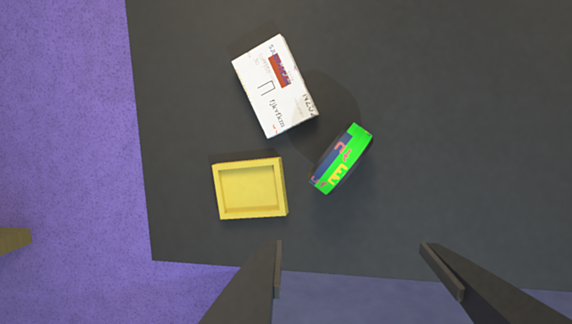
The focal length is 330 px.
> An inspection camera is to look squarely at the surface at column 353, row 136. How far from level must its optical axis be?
About 41 degrees
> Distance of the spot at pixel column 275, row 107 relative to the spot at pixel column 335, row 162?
About 117mm
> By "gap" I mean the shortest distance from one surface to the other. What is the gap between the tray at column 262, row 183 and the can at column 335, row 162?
About 45mm
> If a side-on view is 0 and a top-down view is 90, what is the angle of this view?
About 74 degrees
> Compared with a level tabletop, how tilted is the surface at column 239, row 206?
About 0 degrees
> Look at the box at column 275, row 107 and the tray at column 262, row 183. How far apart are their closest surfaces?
About 28mm
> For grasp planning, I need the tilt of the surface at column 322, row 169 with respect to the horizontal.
About 19 degrees
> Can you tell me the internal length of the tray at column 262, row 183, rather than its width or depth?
About 80mm
